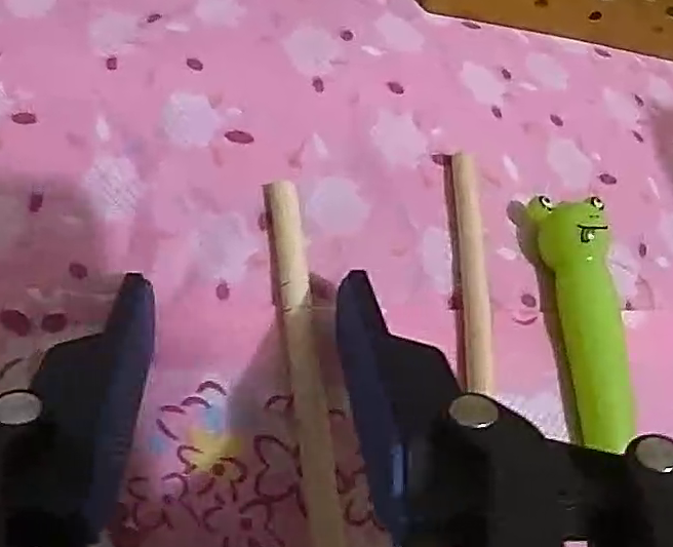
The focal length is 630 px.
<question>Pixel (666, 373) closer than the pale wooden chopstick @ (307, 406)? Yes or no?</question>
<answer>No.</answer>
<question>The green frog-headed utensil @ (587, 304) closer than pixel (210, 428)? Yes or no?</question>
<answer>No.</answer>
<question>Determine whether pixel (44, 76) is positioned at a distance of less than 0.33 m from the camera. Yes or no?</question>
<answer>Yes.</answer>
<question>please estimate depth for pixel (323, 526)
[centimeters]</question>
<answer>Close to 11.8 cm.</answer>
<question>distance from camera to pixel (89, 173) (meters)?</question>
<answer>Estimated at 0.135 m.</answer>
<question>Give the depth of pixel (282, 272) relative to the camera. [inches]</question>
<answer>About 5.4 in.</answer>
